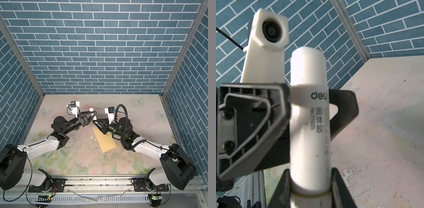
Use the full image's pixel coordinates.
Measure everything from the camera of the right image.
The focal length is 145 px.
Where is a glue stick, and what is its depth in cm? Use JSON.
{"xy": [308, 125], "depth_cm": 7.9}
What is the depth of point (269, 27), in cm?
15.2
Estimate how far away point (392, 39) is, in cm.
60.6
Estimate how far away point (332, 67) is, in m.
0.748
